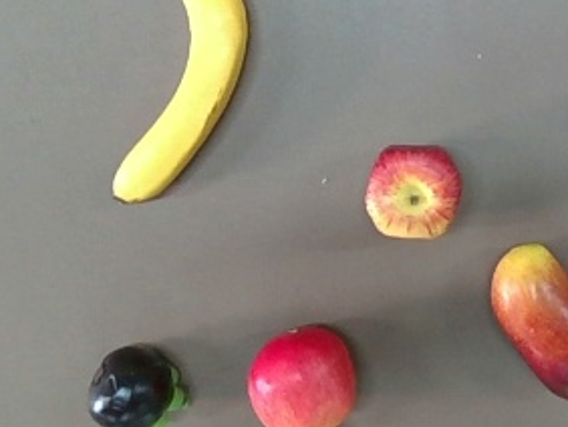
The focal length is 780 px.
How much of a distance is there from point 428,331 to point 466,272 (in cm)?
5.5

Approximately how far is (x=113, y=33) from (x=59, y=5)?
0.04 meters

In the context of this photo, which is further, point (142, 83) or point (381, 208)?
point (142, 83)

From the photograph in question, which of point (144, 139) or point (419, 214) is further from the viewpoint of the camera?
point (144, 139)

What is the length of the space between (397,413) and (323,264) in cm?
13.3

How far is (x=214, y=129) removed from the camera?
58.5cm

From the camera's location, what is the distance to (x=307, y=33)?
556 millimetres

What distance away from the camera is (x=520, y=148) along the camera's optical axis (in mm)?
546

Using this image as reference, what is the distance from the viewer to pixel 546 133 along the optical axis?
1.773ft

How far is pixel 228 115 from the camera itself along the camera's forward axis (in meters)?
0.58

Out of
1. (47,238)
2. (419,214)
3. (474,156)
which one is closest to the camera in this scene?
(419,214)

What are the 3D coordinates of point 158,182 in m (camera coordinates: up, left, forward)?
(0.023, 0.087, 0.571)

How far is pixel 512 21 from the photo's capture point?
0.53 m

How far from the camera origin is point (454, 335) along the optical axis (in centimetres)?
58.8

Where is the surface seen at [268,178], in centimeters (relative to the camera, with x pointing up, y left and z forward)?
(2.6, 1.0, 58.6)

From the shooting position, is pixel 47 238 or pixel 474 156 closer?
pixel 474 156

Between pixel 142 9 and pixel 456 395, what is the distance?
0.37m

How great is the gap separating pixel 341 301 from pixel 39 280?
234 millimetres

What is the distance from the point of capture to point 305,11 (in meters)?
0.55

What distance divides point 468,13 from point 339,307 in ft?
0.78

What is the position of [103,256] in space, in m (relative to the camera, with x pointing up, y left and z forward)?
(-0.032, 0.135, 0.625)

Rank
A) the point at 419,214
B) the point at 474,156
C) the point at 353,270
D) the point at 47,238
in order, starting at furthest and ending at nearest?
1. the point at 47,238
2. the point at 353,270
3. the point at 474,156
4. the point at 419,214

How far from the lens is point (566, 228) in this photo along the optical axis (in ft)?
1.82
